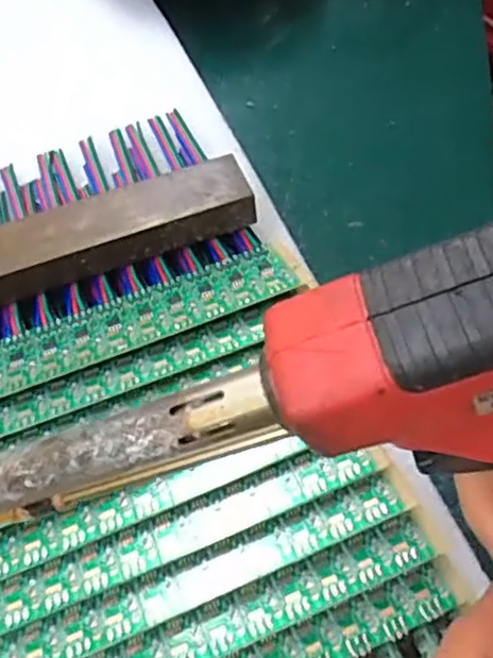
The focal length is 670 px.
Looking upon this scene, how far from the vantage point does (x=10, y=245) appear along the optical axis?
25.6cm

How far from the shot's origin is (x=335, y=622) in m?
0.21

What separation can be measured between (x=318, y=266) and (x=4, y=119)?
0.700 feet

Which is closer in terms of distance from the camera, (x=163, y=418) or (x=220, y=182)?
(x=163, y=418)

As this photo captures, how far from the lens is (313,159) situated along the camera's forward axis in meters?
0.32

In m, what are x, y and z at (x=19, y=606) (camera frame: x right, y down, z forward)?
(-0.067, 0.082, 0.203)

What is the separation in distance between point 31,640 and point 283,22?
13.01 inches

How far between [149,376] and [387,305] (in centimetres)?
12.3

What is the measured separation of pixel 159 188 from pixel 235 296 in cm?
5.8

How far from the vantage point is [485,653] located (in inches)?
6.08

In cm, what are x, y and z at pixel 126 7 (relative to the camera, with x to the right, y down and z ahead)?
(-6.6, -17.9, 36.1)

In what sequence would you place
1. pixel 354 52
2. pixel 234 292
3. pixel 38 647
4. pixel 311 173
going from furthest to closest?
1. pixel 354 52
2. pixel 311 173
3. pixel 234 292
4. pixel 38 647

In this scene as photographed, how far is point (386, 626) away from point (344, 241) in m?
0.15

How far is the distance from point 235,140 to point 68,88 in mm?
123

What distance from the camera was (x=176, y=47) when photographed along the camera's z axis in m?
0.34

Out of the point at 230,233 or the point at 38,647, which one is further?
the point at 230,233

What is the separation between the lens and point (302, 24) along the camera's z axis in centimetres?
37.4

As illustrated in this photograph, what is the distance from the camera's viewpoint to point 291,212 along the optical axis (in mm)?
308

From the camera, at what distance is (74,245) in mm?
252

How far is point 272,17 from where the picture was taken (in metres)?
0.38

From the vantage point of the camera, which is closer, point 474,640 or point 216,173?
point 474,640

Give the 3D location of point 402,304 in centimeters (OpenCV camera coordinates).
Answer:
(2.8, -0.5, 12.3)

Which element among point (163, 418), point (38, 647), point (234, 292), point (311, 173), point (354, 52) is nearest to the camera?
point (163, 418)
